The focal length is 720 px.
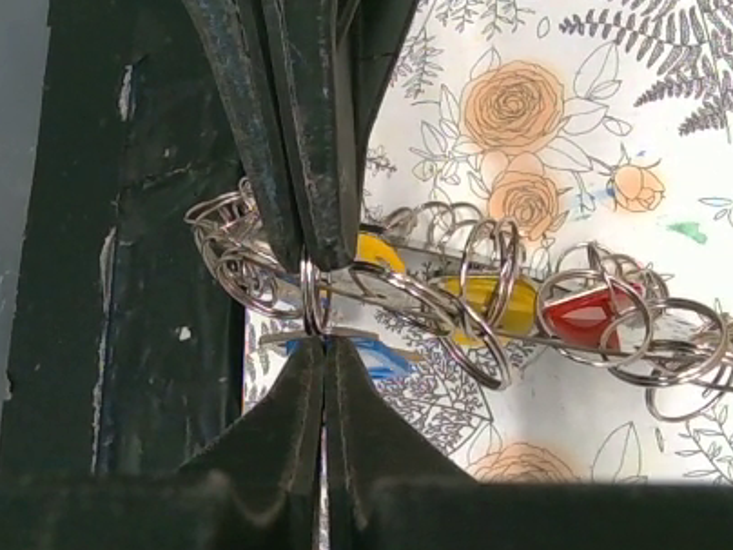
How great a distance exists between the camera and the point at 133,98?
348 mm

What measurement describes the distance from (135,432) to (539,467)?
0.166m

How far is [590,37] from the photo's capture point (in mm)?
277

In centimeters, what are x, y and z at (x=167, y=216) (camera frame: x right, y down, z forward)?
(-9.1, -2.7, 32.2)

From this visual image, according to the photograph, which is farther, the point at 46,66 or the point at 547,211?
the point at 46,66

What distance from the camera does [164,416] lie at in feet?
0.978

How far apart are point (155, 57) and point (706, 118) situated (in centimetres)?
25.1

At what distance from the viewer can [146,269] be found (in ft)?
1.045

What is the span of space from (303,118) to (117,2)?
0.310 metres

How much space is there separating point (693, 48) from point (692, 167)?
47 mm

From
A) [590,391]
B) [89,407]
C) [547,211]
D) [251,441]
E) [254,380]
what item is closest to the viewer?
[251,441]

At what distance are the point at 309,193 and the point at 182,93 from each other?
250 millimetres

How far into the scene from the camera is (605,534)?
0.108 feet

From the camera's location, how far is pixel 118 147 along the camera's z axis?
0.342m

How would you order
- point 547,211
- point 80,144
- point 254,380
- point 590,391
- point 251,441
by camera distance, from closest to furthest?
1. point 251,441
2. point 590,391
3. point 547,211
4. point 254,380
5. point 80,144

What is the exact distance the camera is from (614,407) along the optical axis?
24.1 cm

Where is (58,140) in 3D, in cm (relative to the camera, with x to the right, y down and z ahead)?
(-15.8, -6.9, 35.6)

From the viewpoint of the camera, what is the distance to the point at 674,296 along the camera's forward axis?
0.241m

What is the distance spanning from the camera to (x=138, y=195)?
1.084 ft

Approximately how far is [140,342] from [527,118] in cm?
18.8

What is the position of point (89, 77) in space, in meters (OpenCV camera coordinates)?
(-0.144, -0.103, 0.362)

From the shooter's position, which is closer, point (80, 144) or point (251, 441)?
point (251, 441)

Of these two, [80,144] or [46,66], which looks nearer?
[80,144]
